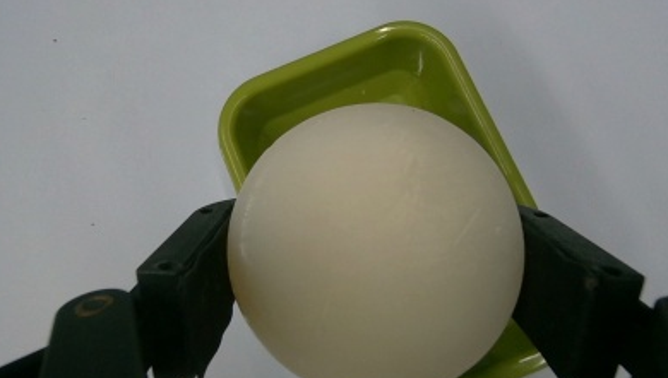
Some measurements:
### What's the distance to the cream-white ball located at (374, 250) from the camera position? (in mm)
Somewhere near 73 mm.

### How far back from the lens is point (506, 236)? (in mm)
Around 77 mm.

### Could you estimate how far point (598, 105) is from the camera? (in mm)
The depth is 160 mm.

